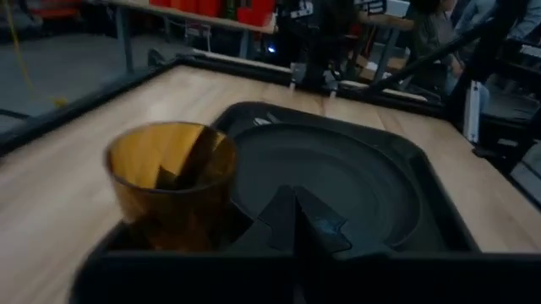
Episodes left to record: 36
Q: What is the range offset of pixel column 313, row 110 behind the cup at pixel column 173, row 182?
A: 41.2 cm
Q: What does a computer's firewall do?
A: It filters network traffic to block unwanted connections.
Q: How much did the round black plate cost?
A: Can't tell from the photo.
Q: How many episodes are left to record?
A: 36 episodes
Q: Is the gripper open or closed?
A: The gripper looks closed, with its dark fingertips together.
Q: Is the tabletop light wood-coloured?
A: Yes, the tabletop is a light wood colour.
